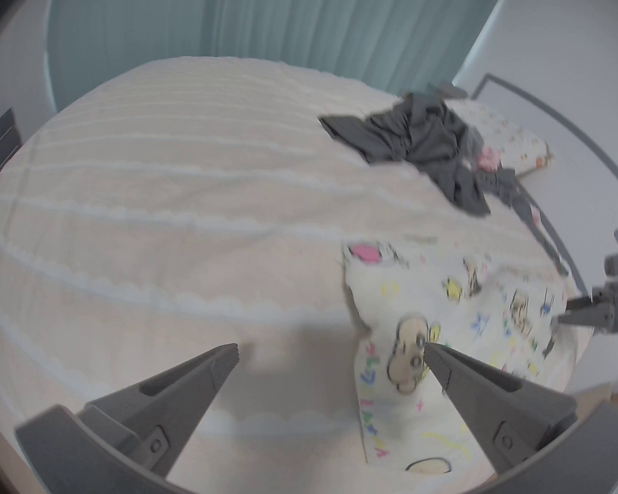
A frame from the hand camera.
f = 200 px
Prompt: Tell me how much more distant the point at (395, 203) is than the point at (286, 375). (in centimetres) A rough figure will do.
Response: About 13cm.

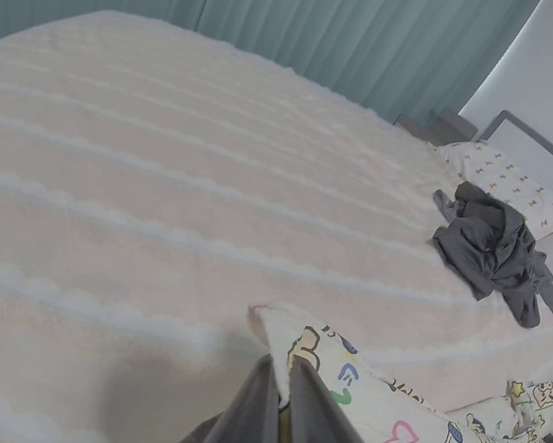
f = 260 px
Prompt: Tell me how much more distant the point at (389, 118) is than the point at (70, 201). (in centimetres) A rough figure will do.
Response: About 136cm.

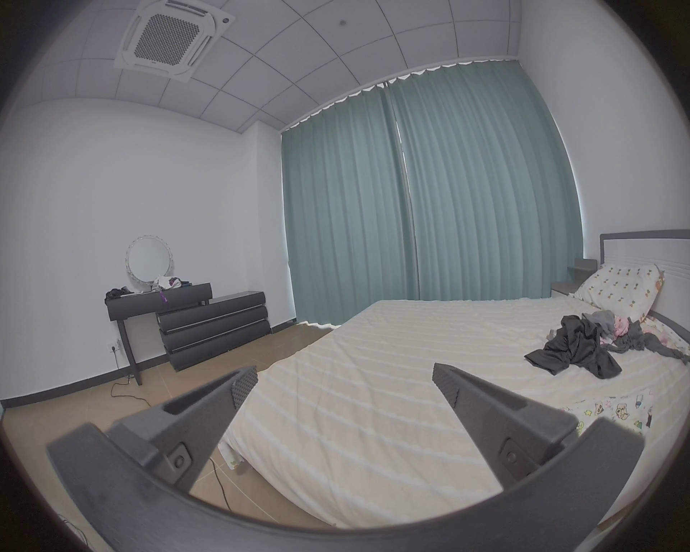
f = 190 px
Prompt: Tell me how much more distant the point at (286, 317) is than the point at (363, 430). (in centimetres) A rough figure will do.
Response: About 209cm.

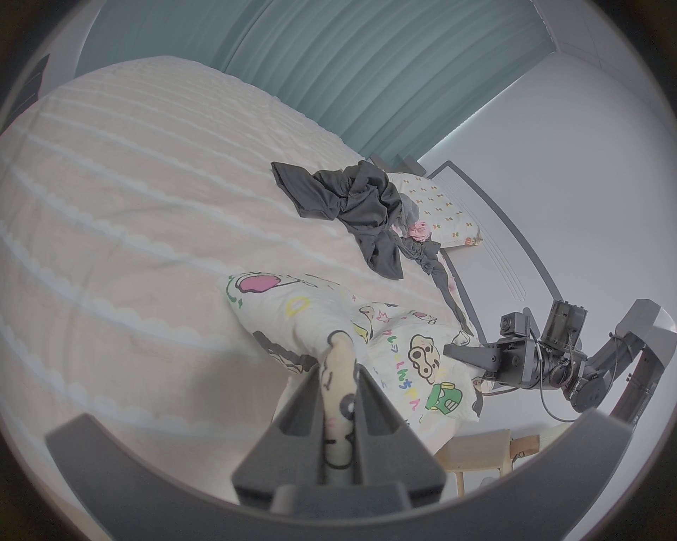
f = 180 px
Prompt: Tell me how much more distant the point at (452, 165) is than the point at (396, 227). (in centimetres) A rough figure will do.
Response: About 55cm.

